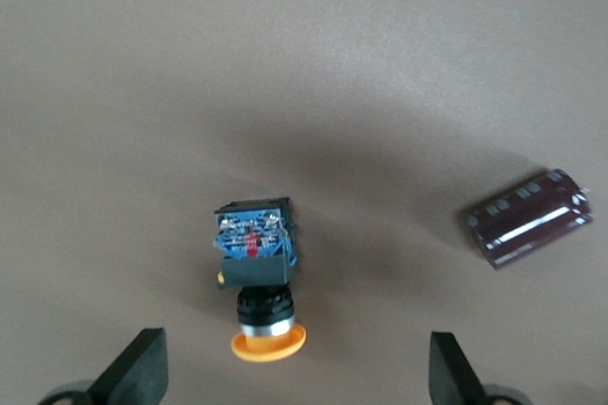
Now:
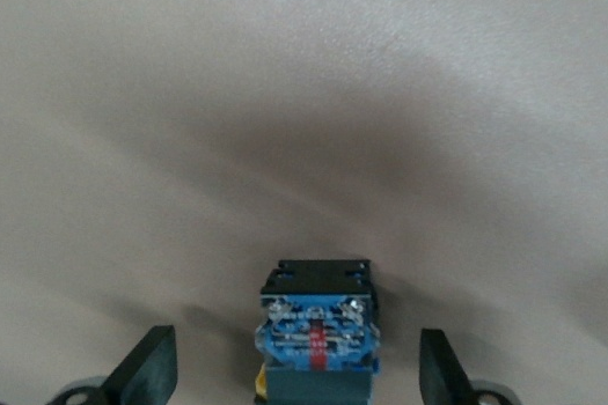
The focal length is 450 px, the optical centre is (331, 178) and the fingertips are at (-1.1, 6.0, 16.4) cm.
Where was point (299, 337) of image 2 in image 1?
[239, 238]
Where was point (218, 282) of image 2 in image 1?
[191, 217]
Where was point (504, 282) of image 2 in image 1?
[375, 203]
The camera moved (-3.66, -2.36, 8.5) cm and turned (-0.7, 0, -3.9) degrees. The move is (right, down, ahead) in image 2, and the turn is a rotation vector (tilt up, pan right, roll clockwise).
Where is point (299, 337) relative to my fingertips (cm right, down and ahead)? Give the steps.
Same point in image 1: (239, 238)
Lens distortion: small
Without the rotation = (239, 238) rotated by (0.7, 0, 3.9) degrees = (235, 226)
Disparity in y = 226 - 337 = -111 px
Pixels from centre = 226 - 178 = 48 px
Depth = (focal length × move down - pixels from centre × move ahead) / disparity = (450 × (-2.36) - 48 × 8.5) / (-111) = (-1062 - 408) / (-111) = -1470 / (-111) = 13.2 cm
Right of the camera = (x - centre x) × depth / focal length = (299 - 331) × 13.2 / 450 = -0.9 cm
Down from the camera = (y - centre y) × depth / focal length = (337 - 178) × 13.2 / 450 = 4.7 cm
Offset = (right, down, depth) - fingertips = (-0.9, 4.7, 13.2) - (-1.1, 6.0, 16.4) = (0.2, -1.3, -3.2) cm
Between the fingers? maybe
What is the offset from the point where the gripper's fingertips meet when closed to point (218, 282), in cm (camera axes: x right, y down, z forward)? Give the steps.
Same point in image 1: (191, 217)
Lens distortion: small
Without the rotation = (191, 217) rotated by (0.7, 0, 3.9) degrees = (189, 202)
Disparity in y = 202 - 282 = -80 px
Pixels from centre = 202 - 178 = 24 px
Depth = (focal length × move down - pixels from centre × move ahead) / disparity = (450 × (-2.36) - 24 × 8.5) / (-80) = (-1062 - 204) / (-80) = -1266 / (-80) = 15.8 cm
Right of the camera = (x - centre x) × depth / focal length = (218 - 331) × 15.8 / 450 = -4.0 cm
Down from the camera = (y - centre y) × depth / focal length = (282 - 178) × 15.8 / 450 = 3.7 cm
Offset = (right, down, depth) - fingertips = (-4.0, 3.7, 15.8) - (-1.1, 6.0, 16.4) = (-2.9, -2.3, -0.6) cm
Between the fingers? no
